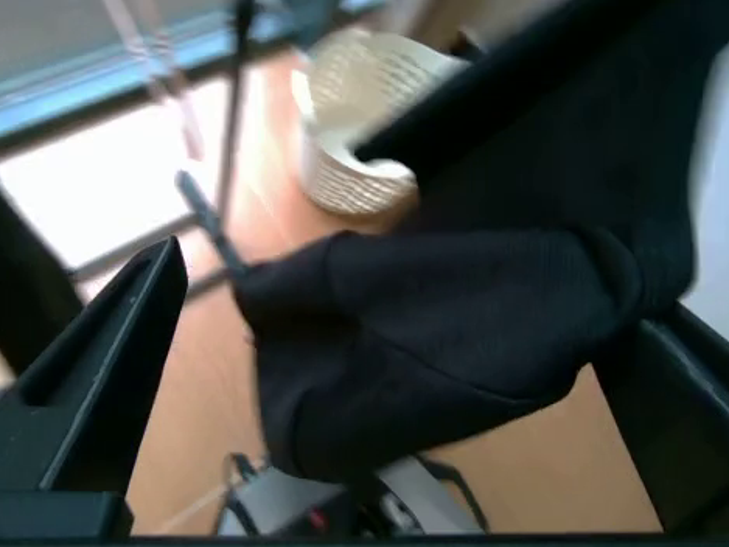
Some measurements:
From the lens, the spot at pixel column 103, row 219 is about 117.9cm away.
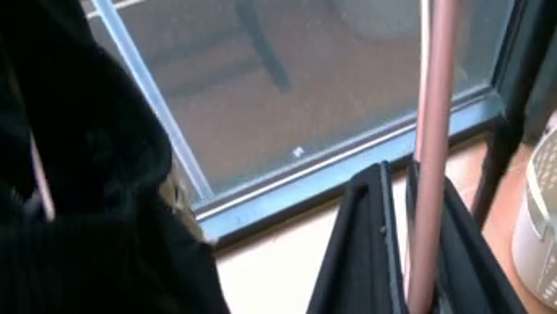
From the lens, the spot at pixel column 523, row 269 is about 110.3cm away.
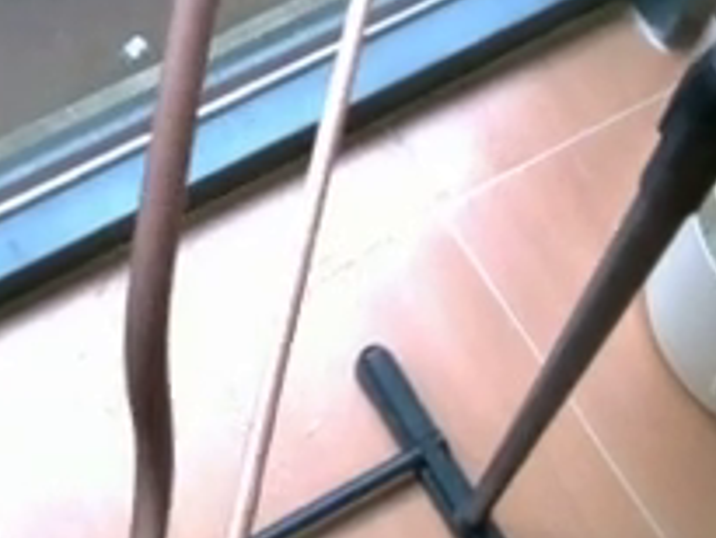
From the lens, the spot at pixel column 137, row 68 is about 117.1cm away.
